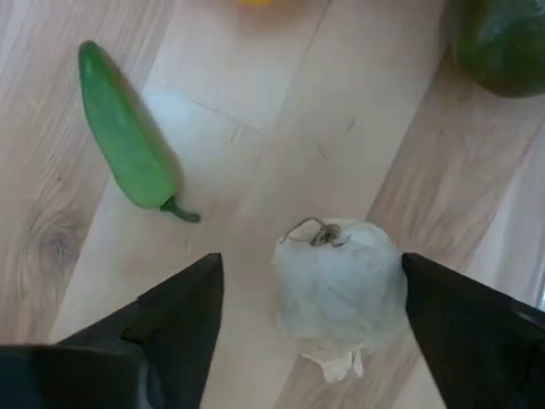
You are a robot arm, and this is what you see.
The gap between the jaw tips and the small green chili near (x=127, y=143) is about 68 mm.
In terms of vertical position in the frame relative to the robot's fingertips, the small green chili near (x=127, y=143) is further up.
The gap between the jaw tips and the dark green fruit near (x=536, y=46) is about 82 mm.
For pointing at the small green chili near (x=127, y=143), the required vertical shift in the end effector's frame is up.
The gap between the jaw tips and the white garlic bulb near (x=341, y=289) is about 12 mm.
